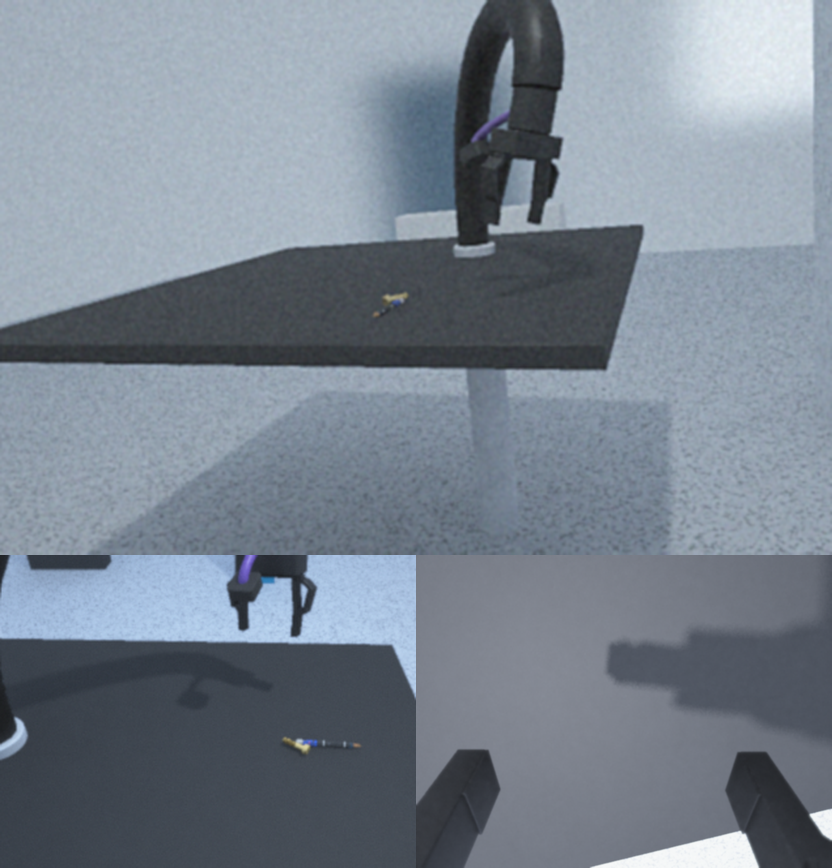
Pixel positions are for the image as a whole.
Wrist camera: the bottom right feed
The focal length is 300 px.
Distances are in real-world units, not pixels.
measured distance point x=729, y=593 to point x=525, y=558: 12.5cm
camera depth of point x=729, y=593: 17.7cm
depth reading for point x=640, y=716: 21.2cm
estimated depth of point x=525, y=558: 18.1cm
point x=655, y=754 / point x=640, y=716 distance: 3.2cm
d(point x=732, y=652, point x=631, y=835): 16.8cm
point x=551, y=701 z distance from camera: 21.5cm
